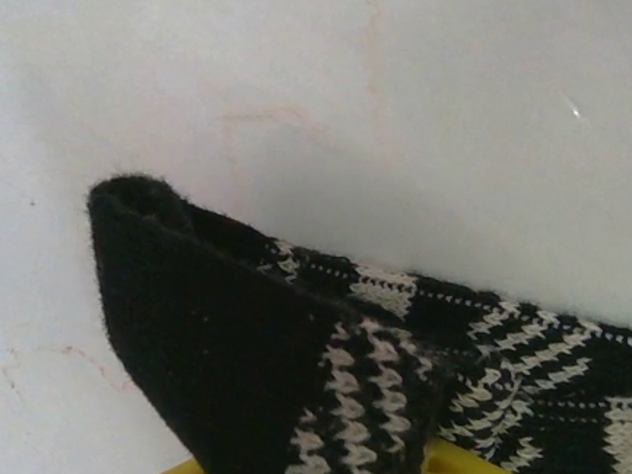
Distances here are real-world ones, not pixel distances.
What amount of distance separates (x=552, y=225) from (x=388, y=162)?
0.085ft

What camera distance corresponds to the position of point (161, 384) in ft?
0.211

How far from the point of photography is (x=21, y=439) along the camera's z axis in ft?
0.400

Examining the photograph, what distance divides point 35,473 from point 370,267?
0.090 m

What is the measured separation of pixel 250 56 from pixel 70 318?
6.1 cm

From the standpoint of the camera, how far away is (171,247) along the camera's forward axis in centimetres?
6.2

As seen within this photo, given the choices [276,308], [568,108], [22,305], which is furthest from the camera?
[22,305]

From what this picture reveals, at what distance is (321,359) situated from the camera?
0.057 meters

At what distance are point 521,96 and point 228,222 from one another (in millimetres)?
48

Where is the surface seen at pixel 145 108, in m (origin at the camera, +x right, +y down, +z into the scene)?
(-0.028, -0.021, 0.094)

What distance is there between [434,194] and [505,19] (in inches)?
1.03

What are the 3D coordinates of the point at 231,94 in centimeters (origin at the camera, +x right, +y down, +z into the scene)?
(-1.3, -2.2, 9.0)

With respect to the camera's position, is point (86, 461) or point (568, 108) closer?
point (568, 108)

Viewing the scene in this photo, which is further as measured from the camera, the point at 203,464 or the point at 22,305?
the point at 22,305

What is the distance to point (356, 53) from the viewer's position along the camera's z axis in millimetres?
84

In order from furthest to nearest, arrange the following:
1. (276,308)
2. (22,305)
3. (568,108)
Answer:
(22,305)
(568,108)
(276,308)

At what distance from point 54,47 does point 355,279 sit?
0.203ft

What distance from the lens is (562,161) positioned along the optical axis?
82 mm

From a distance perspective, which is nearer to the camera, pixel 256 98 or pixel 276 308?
pixel 276 308

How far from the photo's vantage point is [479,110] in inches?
3.25

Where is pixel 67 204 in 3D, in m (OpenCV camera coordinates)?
(-0.044, -0.006, 0.103)

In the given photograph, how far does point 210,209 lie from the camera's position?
96 mm

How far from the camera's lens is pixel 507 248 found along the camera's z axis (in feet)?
0.285
